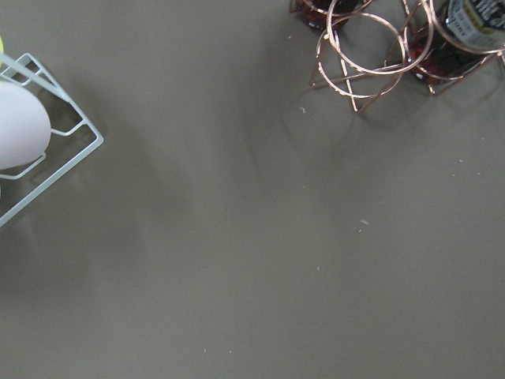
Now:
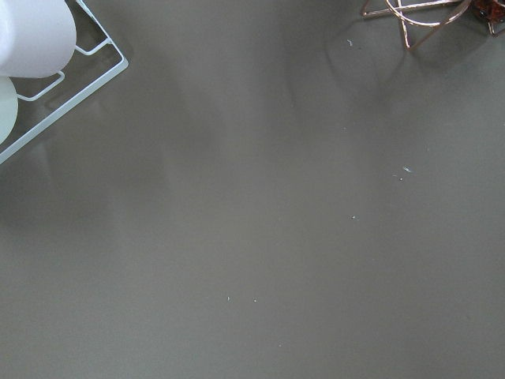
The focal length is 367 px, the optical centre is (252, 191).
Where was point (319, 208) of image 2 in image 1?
[284, 263]
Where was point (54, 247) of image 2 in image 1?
[39, 312]
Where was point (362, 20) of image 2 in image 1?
[312, 89]
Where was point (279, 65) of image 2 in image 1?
[240, 133]
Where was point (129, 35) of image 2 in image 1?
[103, 113]
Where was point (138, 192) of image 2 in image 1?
[116, 256]
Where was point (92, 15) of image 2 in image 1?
[69, 100]
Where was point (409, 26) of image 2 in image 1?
[356, 91]
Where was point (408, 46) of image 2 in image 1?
[356, 110]
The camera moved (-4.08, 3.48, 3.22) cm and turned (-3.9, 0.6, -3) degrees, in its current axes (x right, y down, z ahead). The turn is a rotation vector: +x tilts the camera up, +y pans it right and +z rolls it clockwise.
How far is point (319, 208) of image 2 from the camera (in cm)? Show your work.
Match in image 1: (284, 263)
Lens distortion: small
Corrected for the turn = (284, 263) rotated by (3.9, -0.6, 3) degrees = (277, 239)
Parallax in x = 277 - 319 = -42 px
Pixels from centre = 277 - 252 = 25 px
Depth = (focal length * move right - pixels from centre * move ahead) / parallax = (367 * (-4.08) - 25 * 3.22) / (-42) = (-1497.36 - 80.5) / (-42) = -1577.86 / (-42) = 37.6 cm
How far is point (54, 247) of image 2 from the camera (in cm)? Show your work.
Match in image 1: (39, 312)
Lens distortion: small
Corrected for the turn = (39, 312) rotated by (3.9, -0.6, 3) degrees = (33, 274)
Parallax in y = 274 - 247 = 27 px
Pixels from centre = 274 - 191 = 83 px
Depth = (focal length * move down - pixels from centre * move ahead) / parallax = (367 * 3.48 - 83 * 3.22) / 27 = (1277.16 - 267.26) / 27 = 1009.9 / 27 = 37.4 cm
